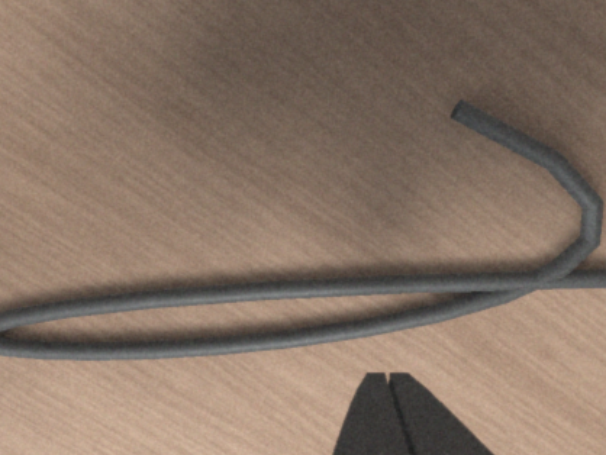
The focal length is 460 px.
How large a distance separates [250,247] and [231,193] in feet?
0.059

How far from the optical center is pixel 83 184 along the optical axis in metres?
0.142

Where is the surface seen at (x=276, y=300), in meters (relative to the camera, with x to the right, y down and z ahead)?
(-0.009, 0.024, 0.151)

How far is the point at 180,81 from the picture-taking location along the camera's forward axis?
5.24 inches

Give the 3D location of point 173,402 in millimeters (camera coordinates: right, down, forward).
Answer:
(-45, 61, 163)

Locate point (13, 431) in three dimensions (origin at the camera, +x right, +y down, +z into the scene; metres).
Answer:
(-0.103, 0.073, 0.168)

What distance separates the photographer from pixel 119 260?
0.149 meters

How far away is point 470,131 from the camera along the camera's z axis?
0.443 ft

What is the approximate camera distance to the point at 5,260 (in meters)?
0.149

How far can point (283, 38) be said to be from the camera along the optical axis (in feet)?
0.424

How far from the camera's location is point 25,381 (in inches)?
6.37

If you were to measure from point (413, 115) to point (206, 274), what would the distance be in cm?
8.1

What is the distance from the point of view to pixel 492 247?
0.475 feet

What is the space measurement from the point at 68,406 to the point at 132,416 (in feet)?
0.073

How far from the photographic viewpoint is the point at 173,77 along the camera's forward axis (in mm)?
133
